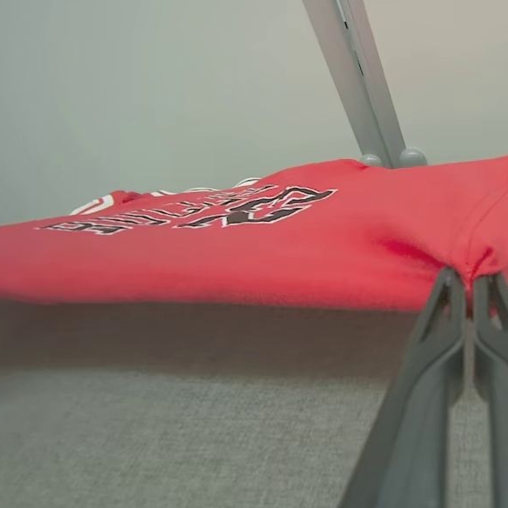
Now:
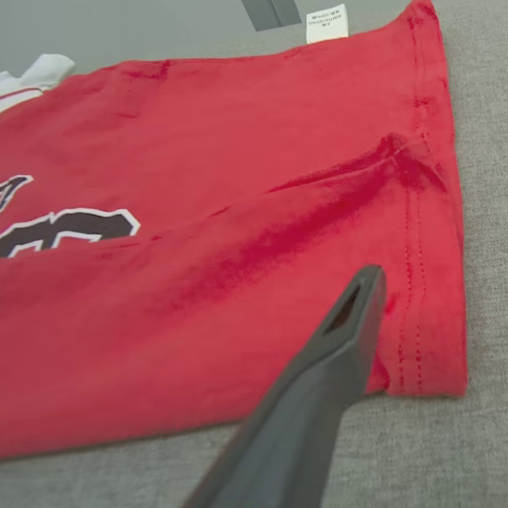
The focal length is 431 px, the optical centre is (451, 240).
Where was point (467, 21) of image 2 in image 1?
out of view
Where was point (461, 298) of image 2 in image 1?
moved
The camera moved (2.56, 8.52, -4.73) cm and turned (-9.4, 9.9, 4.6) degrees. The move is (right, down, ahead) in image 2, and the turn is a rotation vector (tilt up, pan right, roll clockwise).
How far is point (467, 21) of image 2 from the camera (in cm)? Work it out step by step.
Same point in image 1: out of view, so can't triangulate
Depth by eye ~ 28.3 cm
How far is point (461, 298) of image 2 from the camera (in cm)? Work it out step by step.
Same point in image 1: it moved, so can't triangulate
Depth by eye ~ 14.2 cm
